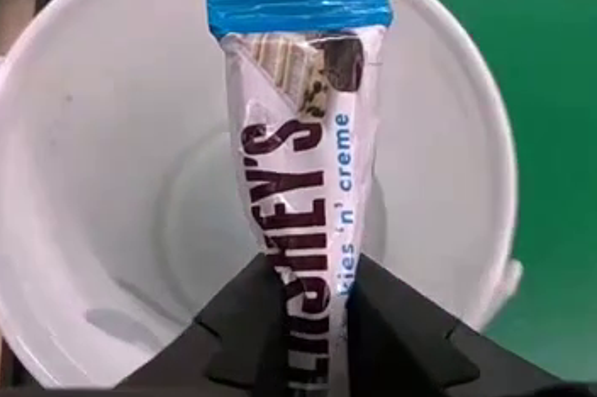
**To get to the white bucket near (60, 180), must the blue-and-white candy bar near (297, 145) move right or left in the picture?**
Left

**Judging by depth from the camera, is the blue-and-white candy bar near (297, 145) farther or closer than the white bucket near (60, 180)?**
Closer

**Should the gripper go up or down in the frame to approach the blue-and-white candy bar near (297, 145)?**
Up

